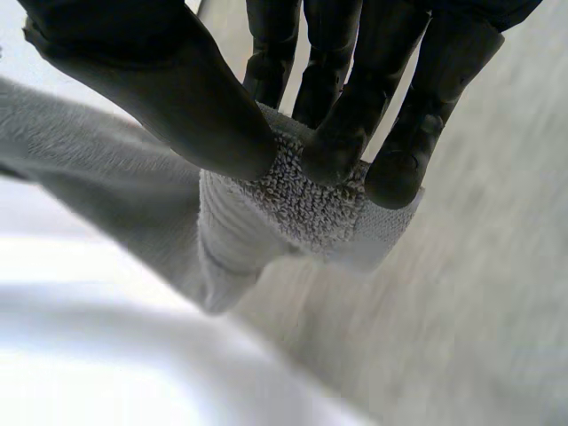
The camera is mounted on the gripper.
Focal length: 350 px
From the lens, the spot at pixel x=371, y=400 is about 56.1 centimeters away.
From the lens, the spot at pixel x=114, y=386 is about 44.4 centimeters away.
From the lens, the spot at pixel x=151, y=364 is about 50.9 centimeters away.
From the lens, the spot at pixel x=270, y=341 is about 68.4 centimeters away.
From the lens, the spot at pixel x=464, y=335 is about 49.7 centimeters away.
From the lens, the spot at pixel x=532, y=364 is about 45.0 centimeters away.
